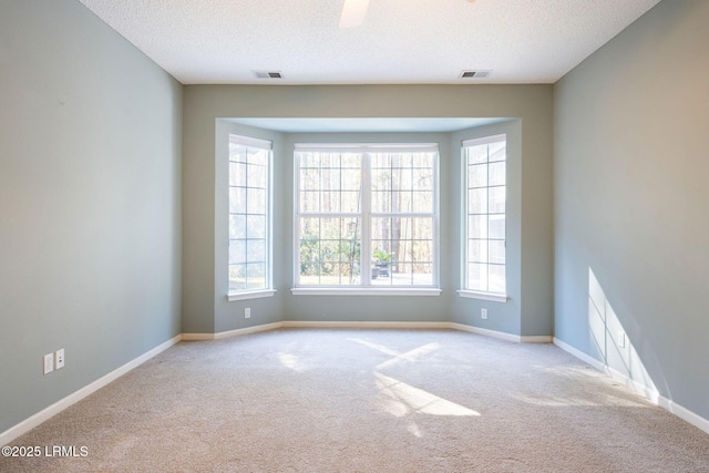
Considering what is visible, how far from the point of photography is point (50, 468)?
1.95 meters

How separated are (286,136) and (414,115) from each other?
1.64 meters

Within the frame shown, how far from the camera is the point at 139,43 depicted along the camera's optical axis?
3.38 meters

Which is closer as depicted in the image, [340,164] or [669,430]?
[669,430]

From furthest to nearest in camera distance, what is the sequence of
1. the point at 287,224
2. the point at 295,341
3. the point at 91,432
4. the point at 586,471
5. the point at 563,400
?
the point at 287,224 → the point at 295,341 → the point at 563,400 → the point at 91,432 → the point at 586,471

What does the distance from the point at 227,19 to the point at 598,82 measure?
10.2 feet

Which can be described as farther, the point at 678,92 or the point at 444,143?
the point at 444,143

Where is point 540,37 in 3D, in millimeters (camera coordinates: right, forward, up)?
(1517, 3234, 1630)

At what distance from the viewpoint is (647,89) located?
282cm

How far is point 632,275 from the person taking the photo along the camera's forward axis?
2971 mm

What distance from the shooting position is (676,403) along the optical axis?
8.40 feet

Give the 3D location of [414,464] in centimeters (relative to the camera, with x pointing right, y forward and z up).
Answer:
(30, 198, -114)

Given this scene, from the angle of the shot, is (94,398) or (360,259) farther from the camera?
(360,259)

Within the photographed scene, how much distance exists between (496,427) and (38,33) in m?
3.65

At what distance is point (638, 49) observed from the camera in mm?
2920

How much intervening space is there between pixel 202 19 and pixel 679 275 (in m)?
3.75

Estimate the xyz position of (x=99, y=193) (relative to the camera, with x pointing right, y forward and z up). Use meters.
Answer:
(-1.92, 2.97, 0.32)

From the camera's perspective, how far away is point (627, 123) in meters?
3.03

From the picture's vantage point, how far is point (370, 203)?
16.5ft

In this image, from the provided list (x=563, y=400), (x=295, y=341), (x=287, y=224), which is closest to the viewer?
(x=563, y=400)

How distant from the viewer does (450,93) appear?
14.1ft

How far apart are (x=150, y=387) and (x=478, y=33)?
375 centimetres

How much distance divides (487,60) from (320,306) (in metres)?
3.24
